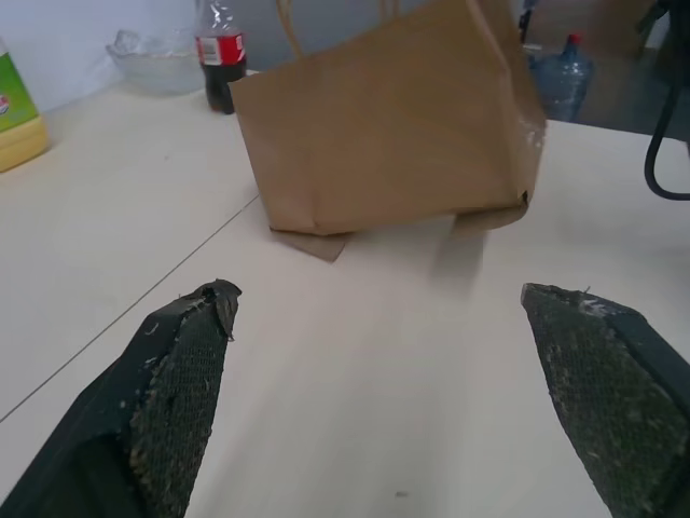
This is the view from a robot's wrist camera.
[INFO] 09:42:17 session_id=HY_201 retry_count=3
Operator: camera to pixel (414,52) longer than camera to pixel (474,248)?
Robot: no
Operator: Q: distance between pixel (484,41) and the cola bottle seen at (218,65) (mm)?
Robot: approx. 399 mm
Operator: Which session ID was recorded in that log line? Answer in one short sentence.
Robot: The session ID is HY_201.
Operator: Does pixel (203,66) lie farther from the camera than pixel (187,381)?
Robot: yes
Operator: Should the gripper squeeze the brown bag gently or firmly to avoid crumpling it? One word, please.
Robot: Gently
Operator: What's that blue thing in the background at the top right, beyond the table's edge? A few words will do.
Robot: a large water jug
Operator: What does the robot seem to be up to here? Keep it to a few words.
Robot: handling a paper bag
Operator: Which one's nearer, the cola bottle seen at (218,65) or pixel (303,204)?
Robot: pixel (303,204)
